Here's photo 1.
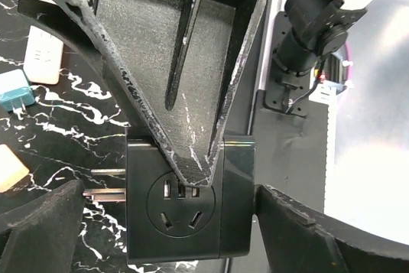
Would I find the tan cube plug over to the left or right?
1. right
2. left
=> 2
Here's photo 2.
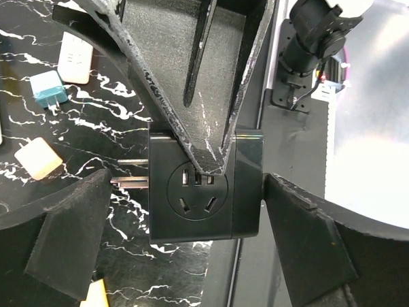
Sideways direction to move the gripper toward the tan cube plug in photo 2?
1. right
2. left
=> 2
